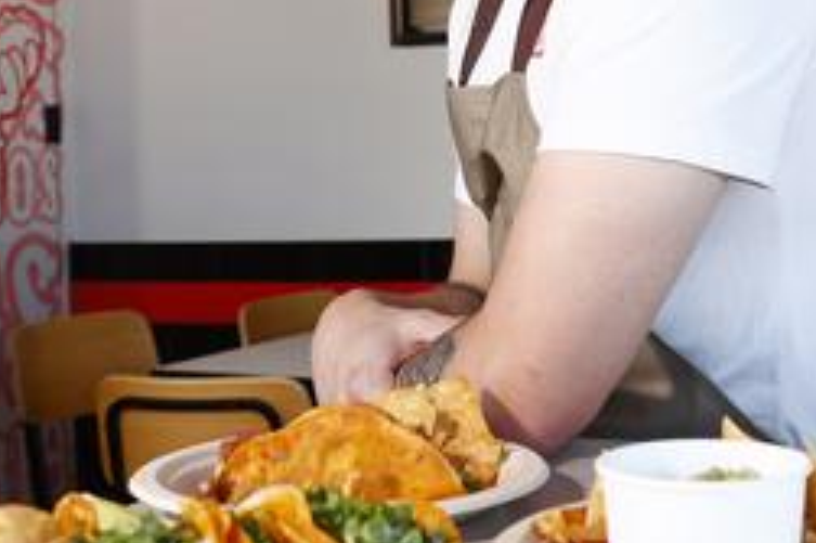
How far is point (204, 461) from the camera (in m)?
1.22
